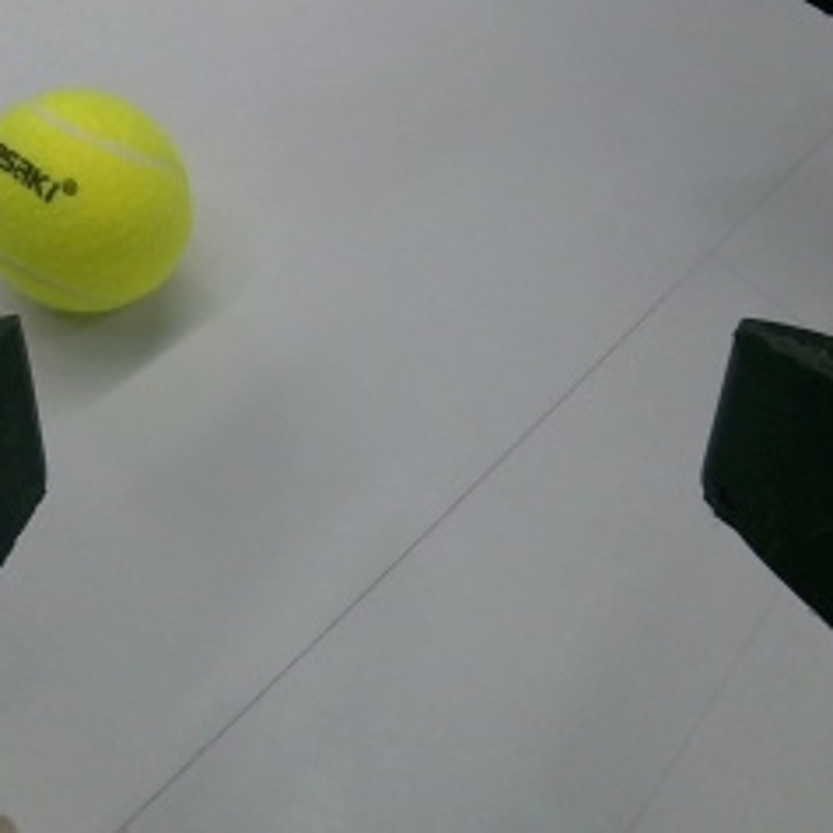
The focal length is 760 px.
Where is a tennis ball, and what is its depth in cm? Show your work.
Pixel: (75, 183)
Edges: (78, 92), (78, 309)
Apparent size = 309 - 92 = 217 px
Real size ~ 6.1 cm
Depth = focal length * real size / apparent size = 760 * 6.1 / 217 = 21.4 cm
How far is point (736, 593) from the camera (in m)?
0.241
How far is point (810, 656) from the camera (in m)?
0.234
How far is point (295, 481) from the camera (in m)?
0.234
